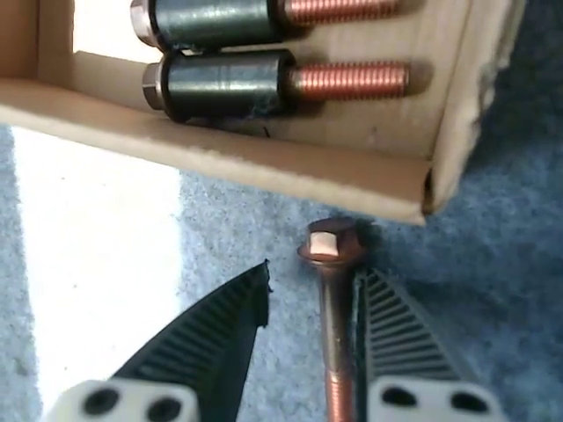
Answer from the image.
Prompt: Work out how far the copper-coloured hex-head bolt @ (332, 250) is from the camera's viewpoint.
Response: 106mm.

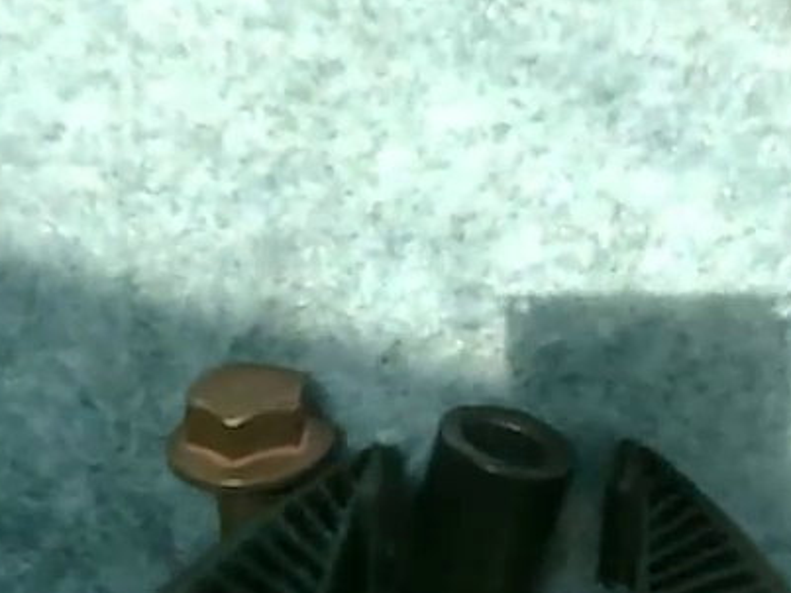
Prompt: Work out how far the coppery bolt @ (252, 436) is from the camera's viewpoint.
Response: 108mm.

